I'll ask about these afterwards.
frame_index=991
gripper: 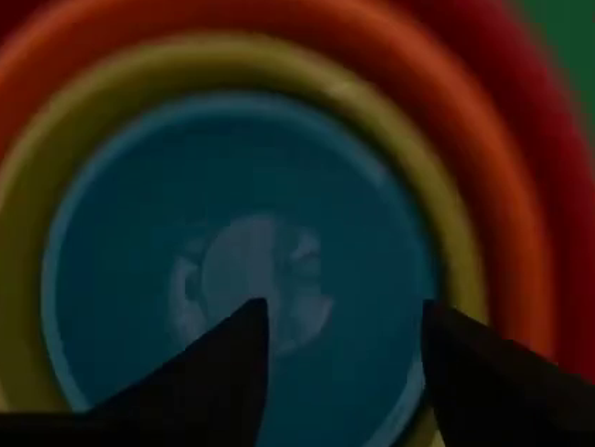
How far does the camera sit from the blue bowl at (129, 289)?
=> 20.0 centimeters
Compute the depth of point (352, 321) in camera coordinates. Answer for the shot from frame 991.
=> 17.3 centimeters
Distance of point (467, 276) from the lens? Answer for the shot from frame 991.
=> 14.1 centimeters
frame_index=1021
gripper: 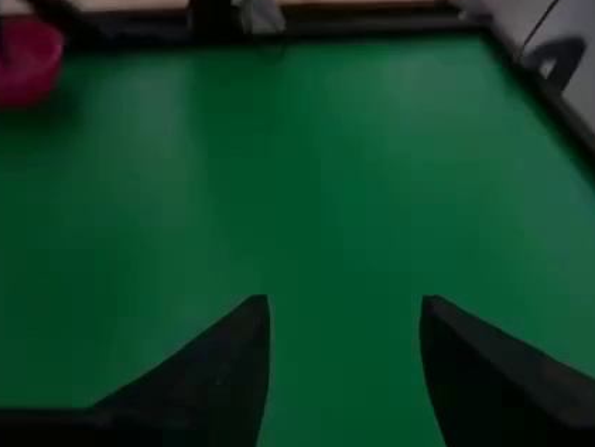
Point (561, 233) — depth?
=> 42.6 centimeters
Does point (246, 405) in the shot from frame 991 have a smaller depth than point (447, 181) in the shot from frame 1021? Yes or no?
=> Yes
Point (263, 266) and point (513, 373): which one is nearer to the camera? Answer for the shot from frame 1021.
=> Point (513, 373)
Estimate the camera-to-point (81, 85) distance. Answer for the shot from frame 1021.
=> 50.5 centimeters
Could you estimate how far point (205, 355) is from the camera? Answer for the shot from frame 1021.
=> 7.3 centimeters
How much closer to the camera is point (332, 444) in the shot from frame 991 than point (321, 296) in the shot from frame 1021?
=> 20.2 centimeters
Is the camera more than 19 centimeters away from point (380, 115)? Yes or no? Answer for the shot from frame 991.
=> No
